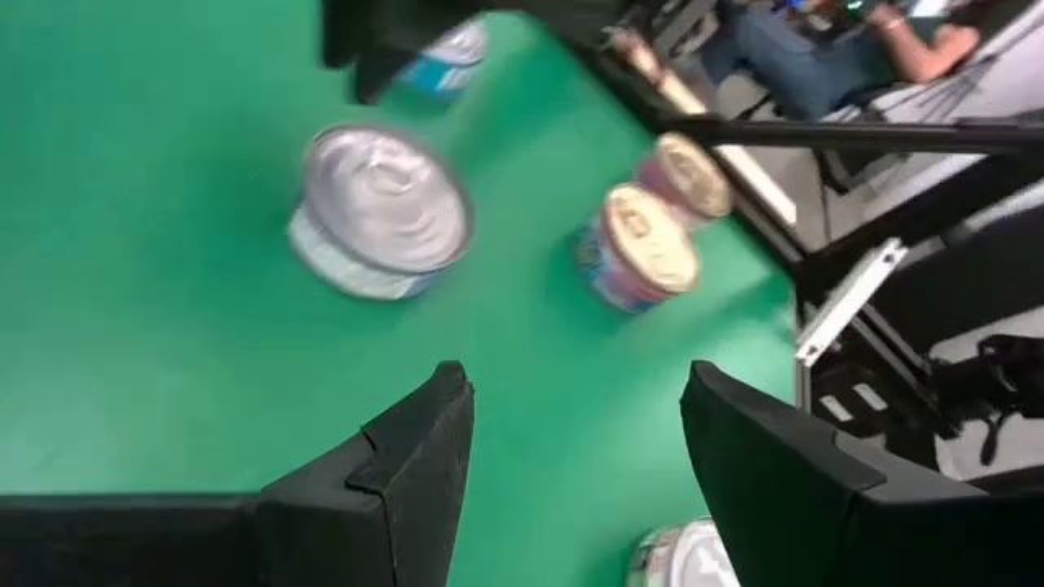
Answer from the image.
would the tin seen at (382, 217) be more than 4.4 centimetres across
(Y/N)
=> Y
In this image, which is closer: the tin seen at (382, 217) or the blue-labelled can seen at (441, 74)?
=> The tin
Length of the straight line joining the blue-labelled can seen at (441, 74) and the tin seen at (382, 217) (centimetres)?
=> 14 centimetres
